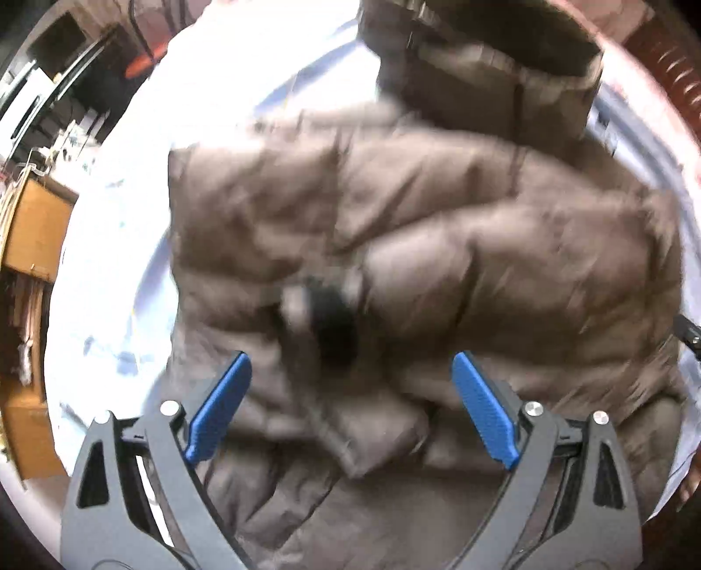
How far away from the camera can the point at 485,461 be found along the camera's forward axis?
0.160m

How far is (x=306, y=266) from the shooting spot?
0.165 metres

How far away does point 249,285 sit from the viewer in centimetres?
16.7
